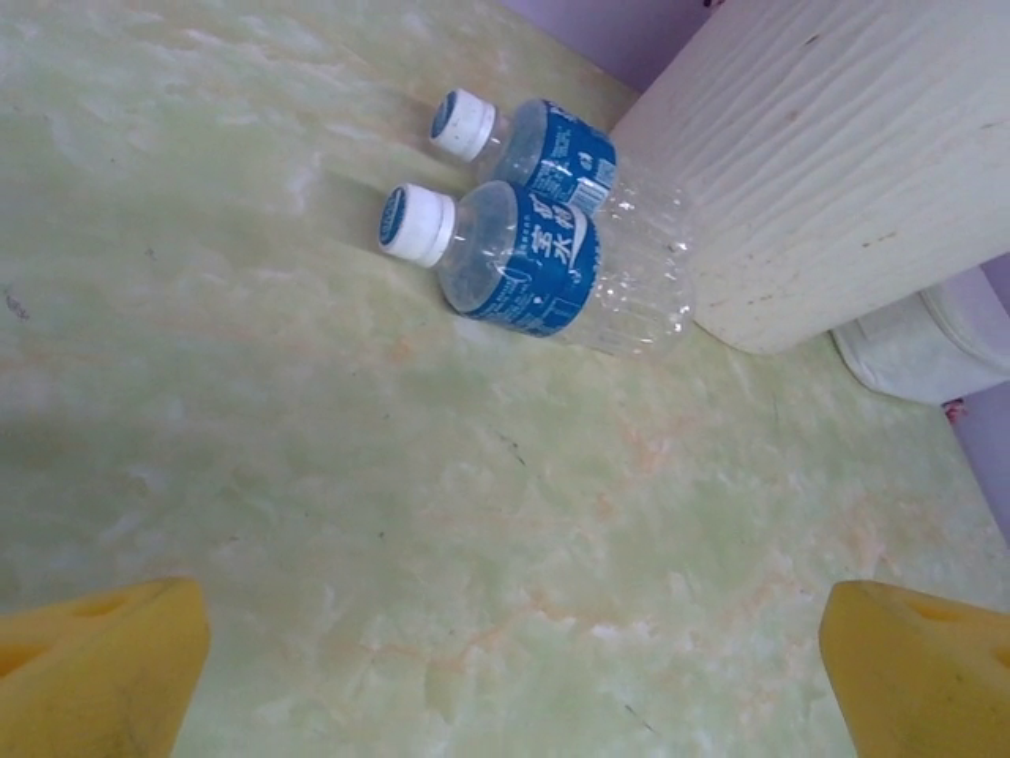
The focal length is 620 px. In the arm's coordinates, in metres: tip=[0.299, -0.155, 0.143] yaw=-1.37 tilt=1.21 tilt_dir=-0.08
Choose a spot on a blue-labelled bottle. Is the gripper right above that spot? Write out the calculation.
Blue-labelled bottle: pixel (538, 149)
Going straight down, the gripper lands at: (256, 677)
Error right in the picture ≈ 0.061 m
Error up in the picture ≈ 0.235 m
Picture right, in the arm's axes = (cos(yaw), sin(yaw)) = (cos(-1.37), sin(-1.37)) = (0.199, -0.980)
Picture up, in the arm's axes = (-sin(yaw), cos(yaw)) = (0.980, 0.199)
Move = error right × picture right + error up × picture up = 0.061 × (0.199, -0.980) + 0.235 × (0.980, 0.199) = (0.242, -0.013) m
Target = tip + move = (0.299, -0.155) + (0.242, -0.013) = (0.541, -0.168) m
Length of the move = √(0.242² + (-0.013)²) = 0.242 m
Lined up (within 0.02 m)? 0.242 ≥ 0.02, so no
